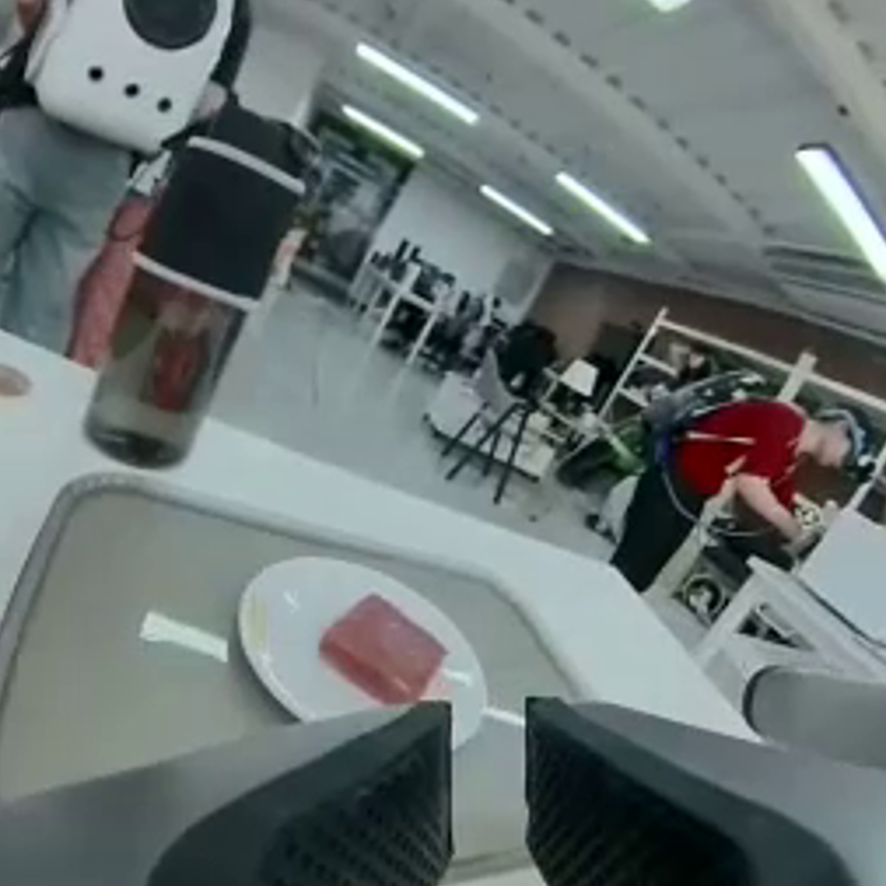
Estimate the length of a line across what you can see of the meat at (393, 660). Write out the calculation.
Physical size ~ 6.0 cm
Opposite edges: (340, 619), (426, 686)
Apparent size = sqrt((426 - 340)**2 + (686 - 619)**2) = 109 px
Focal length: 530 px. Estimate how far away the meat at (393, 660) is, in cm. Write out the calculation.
Distance = focal length * physical size / apparent size = 530 * 6.0 / 109 = 29.2 cm
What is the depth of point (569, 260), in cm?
551.4
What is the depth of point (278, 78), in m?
4.391
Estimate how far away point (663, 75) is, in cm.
294.1
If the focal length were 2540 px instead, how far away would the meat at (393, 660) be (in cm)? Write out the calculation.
Distance = focal length * physical size / apparent size = 2540 * 6.0 / 109 = 139.8 cm
